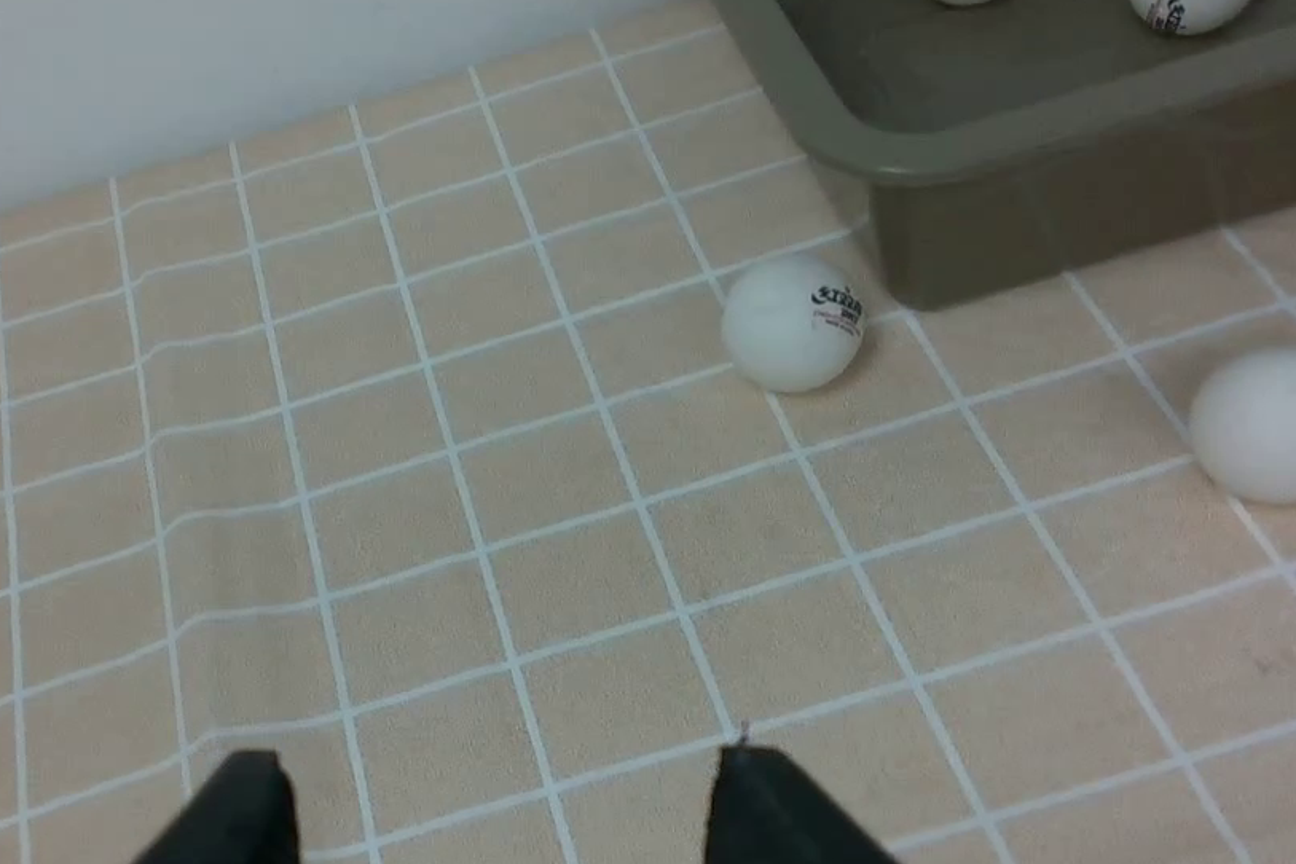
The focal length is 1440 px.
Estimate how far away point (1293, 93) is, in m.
0.364
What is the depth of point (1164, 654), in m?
0.353
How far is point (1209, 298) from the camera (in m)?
0.414
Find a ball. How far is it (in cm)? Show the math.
Position in the image: (1279, 408)
Opposite edges: (1280, 349), (1280, 504)
Apparent size = 504 - 349 = 155 px
Real size ≈ 3.8 cm
Distance from the camera = focal length × real size / apparent size = 1440 × 3.8 / 155 = 35.3 cm
